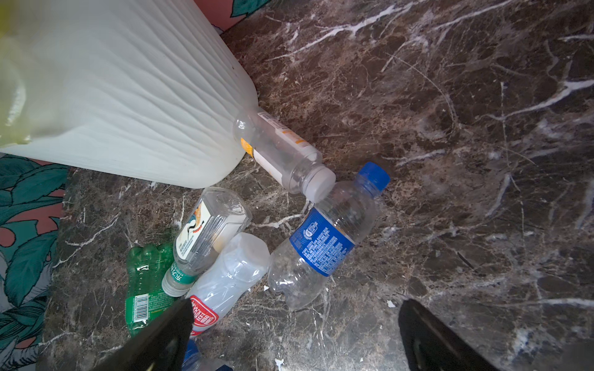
lateral offset of the blue-labelled bottle @ <324, 244> from the gripper fingers in inches? Use signs: + is right.
1.2
Robot self-check: advance 6 in in gripper direction; still short of the blue-labelled bottle @ <324, 244>? True or false?
false
